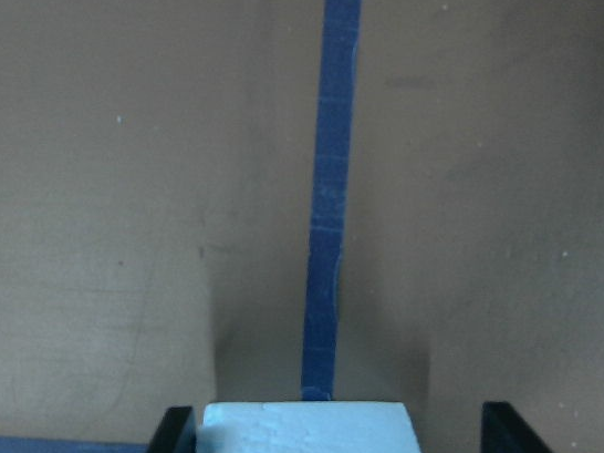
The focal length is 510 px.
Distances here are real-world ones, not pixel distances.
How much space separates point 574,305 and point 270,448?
0.100m

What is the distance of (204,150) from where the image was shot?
0.484 feet

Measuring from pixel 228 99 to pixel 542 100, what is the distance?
8.9cm

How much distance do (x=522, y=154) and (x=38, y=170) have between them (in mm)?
140

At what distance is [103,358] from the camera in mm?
157

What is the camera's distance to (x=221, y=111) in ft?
0.479

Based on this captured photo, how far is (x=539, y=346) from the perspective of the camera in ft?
0.518

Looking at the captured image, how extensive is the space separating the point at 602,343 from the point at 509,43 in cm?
9.5

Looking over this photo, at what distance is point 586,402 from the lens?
0.161 metres

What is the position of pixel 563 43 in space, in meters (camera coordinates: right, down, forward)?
(0.073, -0.051, 0.144)

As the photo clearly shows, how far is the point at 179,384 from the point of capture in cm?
15.8

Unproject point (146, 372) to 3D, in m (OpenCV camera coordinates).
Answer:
(-0.048, 0.045, 0.158)

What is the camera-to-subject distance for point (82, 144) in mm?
147

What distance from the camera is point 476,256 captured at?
0.153 meters

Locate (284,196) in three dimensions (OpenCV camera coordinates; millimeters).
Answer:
(-5, -9, 150)

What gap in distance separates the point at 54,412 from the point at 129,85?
0.103 meters

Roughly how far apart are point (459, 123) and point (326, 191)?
0.138 ft

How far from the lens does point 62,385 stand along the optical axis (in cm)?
15.8
